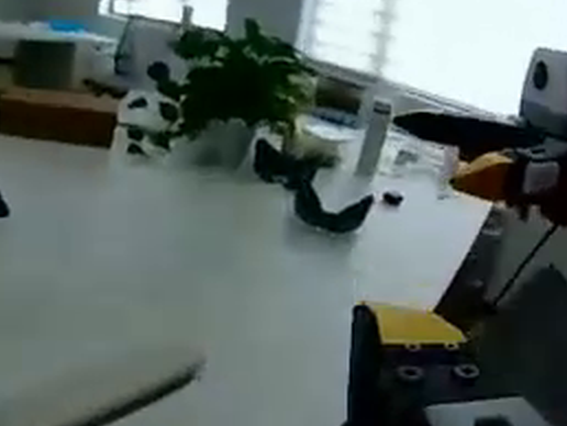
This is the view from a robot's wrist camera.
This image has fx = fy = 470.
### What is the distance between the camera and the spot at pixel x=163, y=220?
82 cm

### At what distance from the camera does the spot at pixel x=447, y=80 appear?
247 cm

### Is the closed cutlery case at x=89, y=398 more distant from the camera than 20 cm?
yes

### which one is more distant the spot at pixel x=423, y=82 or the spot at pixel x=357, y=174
the spot at pixel x=423, y=82

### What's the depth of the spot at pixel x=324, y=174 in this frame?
132 cm

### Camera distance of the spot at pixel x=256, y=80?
113 cm

